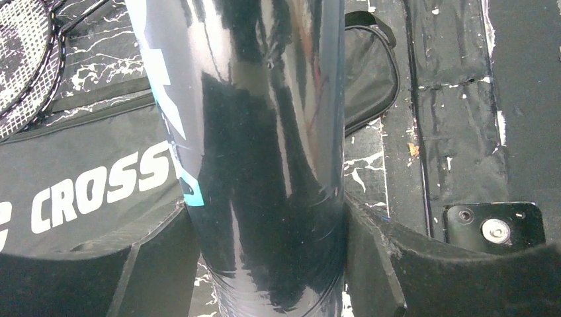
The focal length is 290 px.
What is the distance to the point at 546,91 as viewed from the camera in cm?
24.4

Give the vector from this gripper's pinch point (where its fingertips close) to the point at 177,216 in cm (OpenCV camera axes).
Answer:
(-3.5, 0.3, -4.2)

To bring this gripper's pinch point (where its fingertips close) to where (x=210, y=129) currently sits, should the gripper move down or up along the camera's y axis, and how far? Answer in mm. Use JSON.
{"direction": "up", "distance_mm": 26}

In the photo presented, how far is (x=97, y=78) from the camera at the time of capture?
1.251 ft

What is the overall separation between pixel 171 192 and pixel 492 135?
32.2 cm

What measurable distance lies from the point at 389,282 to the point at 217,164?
58 millimetres

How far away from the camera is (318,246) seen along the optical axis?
102mm

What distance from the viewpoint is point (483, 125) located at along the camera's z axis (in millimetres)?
257

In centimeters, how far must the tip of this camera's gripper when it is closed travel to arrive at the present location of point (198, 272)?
20.5

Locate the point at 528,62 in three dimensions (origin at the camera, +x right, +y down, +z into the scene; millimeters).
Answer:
(223, -88, 250)

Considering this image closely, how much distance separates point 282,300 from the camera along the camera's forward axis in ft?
0.35

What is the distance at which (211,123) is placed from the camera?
75 millimetres

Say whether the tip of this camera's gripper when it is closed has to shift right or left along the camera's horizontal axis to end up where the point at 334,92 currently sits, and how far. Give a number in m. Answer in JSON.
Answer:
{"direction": "right", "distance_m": 0.019}

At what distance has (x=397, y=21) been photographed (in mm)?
292

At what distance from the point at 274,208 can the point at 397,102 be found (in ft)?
0.80

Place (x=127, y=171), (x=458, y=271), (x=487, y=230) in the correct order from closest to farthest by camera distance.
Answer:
(x=458, y=271) < (x=487, y=230) < (x=127, y=171)

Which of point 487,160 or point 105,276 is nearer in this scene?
point 105,276

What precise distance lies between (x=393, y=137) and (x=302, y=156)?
22.4 centimetres

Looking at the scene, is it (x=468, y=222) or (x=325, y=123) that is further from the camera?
(x=468, y=222)

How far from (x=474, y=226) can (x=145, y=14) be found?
0.927 feet

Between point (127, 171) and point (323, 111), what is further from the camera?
point (127, 171)

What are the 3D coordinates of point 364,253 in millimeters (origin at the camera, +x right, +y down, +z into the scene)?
(32, 33, 102)

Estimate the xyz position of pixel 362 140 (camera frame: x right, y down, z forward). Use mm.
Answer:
(85, -20, 280)

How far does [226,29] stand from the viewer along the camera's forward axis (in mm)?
65

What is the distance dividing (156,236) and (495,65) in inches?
12.23

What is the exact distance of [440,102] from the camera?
0.27 metres

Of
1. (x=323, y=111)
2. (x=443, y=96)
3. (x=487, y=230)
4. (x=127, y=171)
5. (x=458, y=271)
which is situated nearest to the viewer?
(x=458, y=271)
